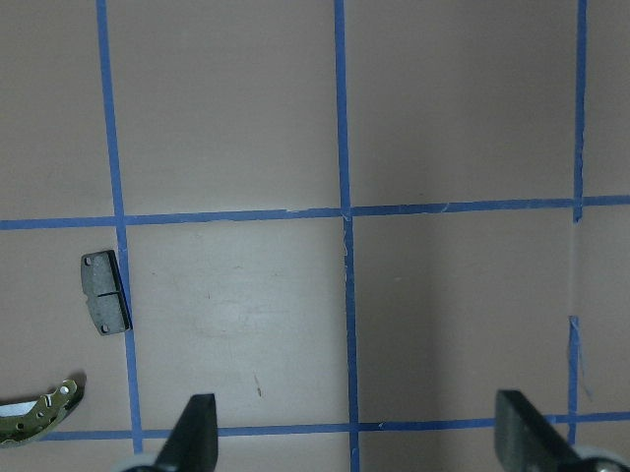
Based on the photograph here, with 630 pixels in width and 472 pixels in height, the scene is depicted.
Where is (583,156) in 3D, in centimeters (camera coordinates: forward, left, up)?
(47.2, -27.5, 8.4)

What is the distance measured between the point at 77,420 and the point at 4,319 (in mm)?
137

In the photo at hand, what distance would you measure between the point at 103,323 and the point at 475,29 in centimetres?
49.1

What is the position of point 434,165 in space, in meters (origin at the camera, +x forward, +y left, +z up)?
(0.475, -0.122, 0.075)

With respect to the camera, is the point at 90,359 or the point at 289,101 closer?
the point at 289,101

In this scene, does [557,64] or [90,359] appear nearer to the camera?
[557,64]

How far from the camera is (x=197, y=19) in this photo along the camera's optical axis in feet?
1.51

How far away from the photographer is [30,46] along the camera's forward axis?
464mm

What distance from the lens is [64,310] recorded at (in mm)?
493

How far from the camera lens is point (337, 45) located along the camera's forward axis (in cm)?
46.3

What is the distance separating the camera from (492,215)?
479 mm

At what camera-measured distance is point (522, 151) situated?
0.47 m

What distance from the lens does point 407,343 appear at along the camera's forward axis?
1.624 feet

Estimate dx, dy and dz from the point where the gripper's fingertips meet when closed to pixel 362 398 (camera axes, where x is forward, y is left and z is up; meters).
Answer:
(0.341, -0.037, -0.120)

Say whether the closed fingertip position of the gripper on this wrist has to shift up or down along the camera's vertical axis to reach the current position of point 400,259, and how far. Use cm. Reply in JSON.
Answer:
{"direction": "up", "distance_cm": 3.5}

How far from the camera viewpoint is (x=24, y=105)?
0.47 m

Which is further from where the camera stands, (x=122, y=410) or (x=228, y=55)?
(x=122, y=410)

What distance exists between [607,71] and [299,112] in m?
0.32

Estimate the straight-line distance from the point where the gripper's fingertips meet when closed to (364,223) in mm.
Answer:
331

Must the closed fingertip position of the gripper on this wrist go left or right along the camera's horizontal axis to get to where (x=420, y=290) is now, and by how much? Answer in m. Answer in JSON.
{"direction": "right", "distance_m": 0.098}

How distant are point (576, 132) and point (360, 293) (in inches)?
10.96

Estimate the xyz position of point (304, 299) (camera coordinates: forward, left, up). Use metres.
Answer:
(0.491, 0.014, -0.066)

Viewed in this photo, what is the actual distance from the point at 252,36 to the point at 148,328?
12.86 inches

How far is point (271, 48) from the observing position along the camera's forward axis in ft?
1.52

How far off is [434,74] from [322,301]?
0.862 ft
